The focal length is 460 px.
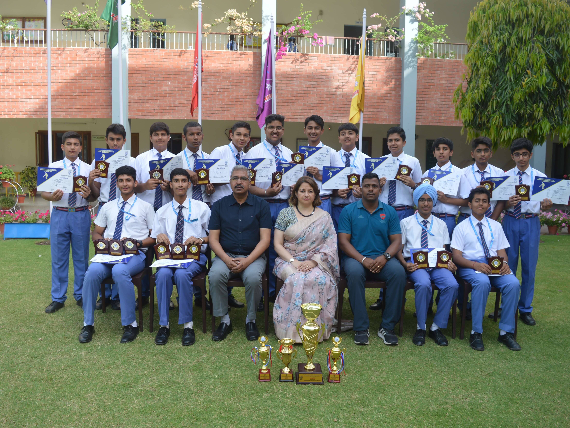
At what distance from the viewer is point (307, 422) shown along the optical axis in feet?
9.70

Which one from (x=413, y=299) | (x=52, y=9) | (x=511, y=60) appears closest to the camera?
(x=413, y=299)

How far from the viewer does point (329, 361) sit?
11.5 feet

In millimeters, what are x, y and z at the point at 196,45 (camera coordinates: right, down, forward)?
(-1872, -3574, 9844)

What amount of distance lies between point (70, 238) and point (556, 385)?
192 inches

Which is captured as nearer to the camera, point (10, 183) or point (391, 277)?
point (391, 277)

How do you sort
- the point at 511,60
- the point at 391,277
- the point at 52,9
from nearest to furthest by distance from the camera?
1. the point at 391,277
2. the point at 511,60
3. the point at 52,9

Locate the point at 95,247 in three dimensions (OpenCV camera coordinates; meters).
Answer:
(-1.80, 0.32, 4.39)

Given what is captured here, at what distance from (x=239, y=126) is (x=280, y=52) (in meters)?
7.88

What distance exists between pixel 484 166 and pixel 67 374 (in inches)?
179

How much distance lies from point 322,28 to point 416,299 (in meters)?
13.2

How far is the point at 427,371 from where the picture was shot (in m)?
3.73

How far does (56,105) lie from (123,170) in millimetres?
9546

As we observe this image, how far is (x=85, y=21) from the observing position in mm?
12087

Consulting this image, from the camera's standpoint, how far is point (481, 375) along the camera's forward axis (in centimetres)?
366

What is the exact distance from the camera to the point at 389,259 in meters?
4.53

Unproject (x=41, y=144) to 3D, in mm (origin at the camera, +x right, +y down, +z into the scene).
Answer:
(-8621, -2467, 16418)

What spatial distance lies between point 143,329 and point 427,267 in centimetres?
287

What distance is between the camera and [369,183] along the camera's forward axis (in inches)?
180

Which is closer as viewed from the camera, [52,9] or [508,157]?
[52,9]

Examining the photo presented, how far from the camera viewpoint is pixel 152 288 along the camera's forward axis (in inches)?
177

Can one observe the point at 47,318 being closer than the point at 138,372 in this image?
No

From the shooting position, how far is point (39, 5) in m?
14.8
